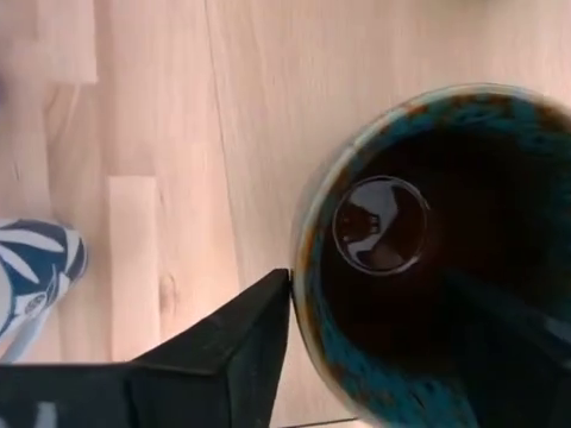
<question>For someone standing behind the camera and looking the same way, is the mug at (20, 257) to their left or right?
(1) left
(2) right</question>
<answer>(1) left</answer>
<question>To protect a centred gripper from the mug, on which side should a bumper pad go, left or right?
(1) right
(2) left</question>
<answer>(2) left</answer>
